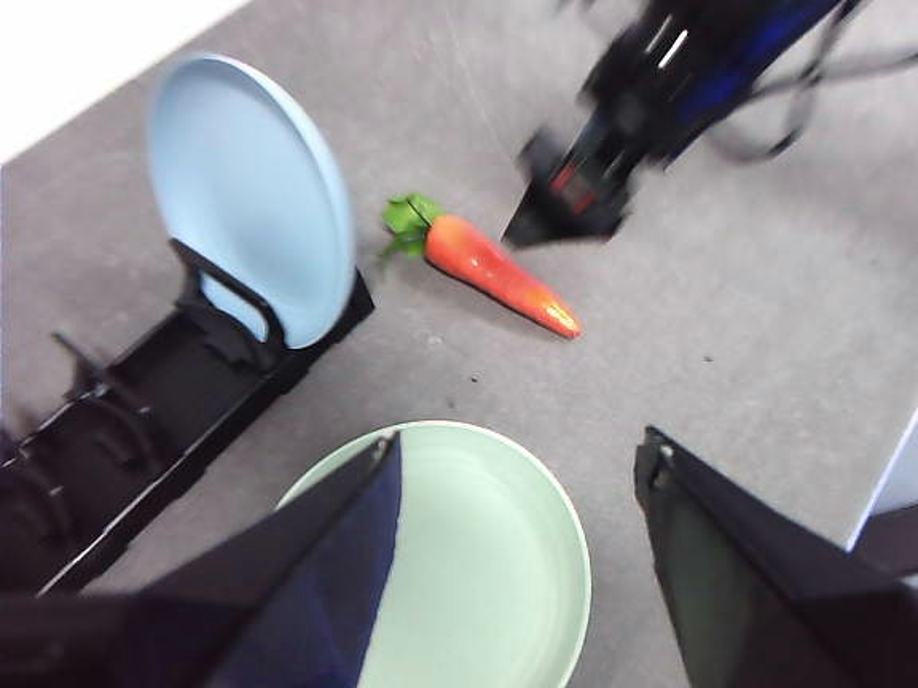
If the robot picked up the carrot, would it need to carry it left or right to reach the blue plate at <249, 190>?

Left.

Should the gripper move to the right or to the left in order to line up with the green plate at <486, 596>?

Left.

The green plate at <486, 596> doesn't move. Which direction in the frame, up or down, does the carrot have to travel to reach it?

Down.

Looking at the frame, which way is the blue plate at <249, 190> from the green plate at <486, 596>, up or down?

Up.

